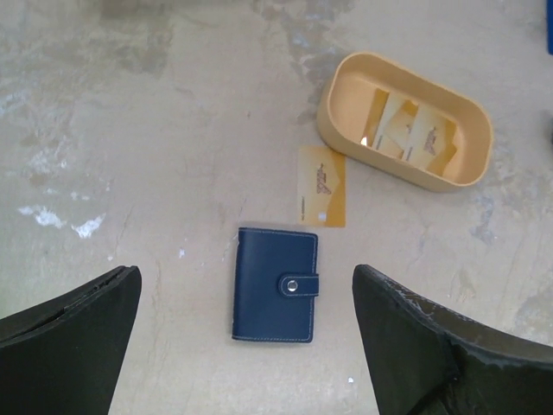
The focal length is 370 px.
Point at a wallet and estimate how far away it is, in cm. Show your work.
Position in the image: (276, 289)
Opposite edges: (273, 341), (279, 231)
Apparent size = sqrt((279 - 273)^2 + (341 - 231)^2) = 110 px
Physical size: about 10.2 cm
Depth = focal length * physical size / apparent size = 370 * 10.2 / 110 = 34.3 cm
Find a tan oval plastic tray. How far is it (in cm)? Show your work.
Position in the image: (367, 73)
Opposite edges: (385, 171), (428, 80)
Apparent size = sqrt((428 - 385)^2 + (171 - 80)^2) = 101 px
Physical size: about 11.1 cm
Depth = focal length * physical size / apparent size = 370 * 11.1 / 101 = 40.7 cm
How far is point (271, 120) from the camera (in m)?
0.391
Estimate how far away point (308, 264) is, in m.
0.357
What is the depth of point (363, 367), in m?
0.376
